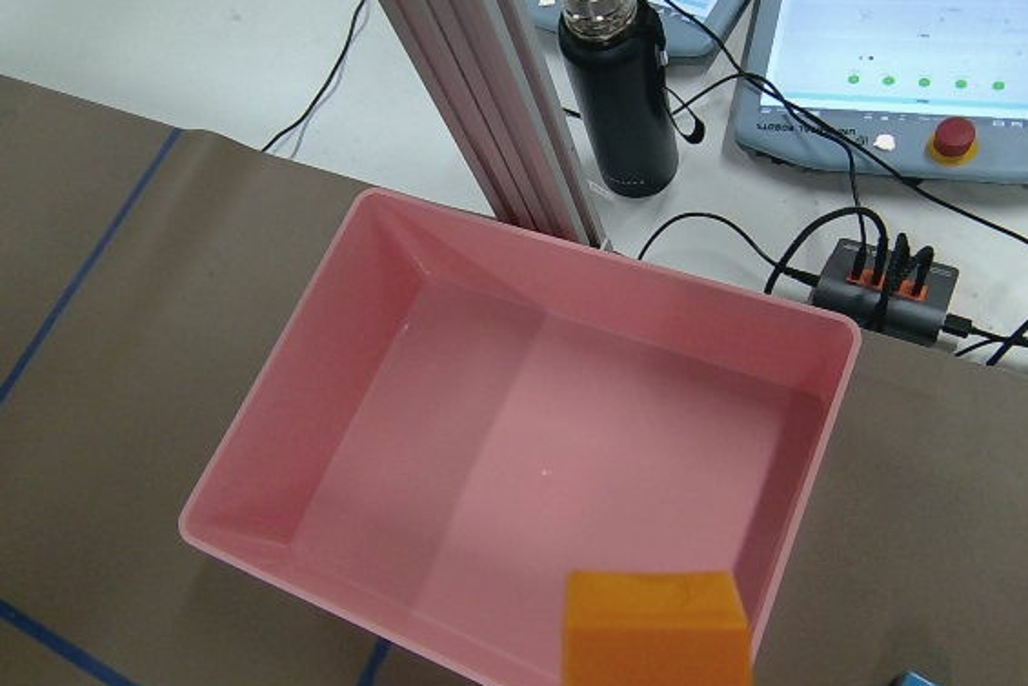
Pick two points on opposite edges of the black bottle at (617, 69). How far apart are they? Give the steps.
True size ≈ 7.2 cm
Opposite edges: (571, 84), (665, 55)
Size in the image = √((665 - 571)² + (84 - 55)²) = 98 px
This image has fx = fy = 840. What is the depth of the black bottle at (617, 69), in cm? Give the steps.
Distance = focal length · true size / size in the image = 840 · 7.2 / 98 = 61.7 cm
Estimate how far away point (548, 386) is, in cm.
57.4
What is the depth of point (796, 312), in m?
0.453
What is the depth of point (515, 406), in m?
0.573
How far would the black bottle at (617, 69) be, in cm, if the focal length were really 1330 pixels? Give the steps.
Distance = focal length · true size / size in the image = 1330 · 7.2 / 98 = 97.7 cm
